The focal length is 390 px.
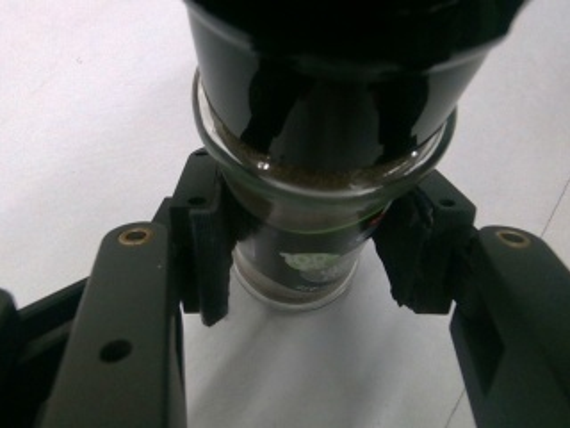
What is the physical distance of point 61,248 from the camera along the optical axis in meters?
0.130

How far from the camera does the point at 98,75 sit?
0.164m

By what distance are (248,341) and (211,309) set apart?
0.187 feet

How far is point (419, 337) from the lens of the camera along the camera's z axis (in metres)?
0.121

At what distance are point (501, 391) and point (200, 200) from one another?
0.048m

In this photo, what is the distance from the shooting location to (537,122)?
0.162m

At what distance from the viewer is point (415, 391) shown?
0.114 meters

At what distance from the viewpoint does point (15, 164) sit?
144mm

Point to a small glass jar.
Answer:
(319, 179)

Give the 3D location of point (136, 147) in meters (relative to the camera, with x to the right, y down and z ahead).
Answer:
(-0.058, -0.026, 0.149)

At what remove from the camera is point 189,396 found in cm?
11.1

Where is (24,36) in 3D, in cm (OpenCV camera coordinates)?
(-11.9, -8.1, 17.3)

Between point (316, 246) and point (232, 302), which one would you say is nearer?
point (316, 246)

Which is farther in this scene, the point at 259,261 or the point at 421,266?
the point at 259,261

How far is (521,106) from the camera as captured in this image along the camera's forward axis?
0.542 feet

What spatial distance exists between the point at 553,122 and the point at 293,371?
146 mm

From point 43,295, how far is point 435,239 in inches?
4.78

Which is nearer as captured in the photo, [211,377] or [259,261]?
[259,261]
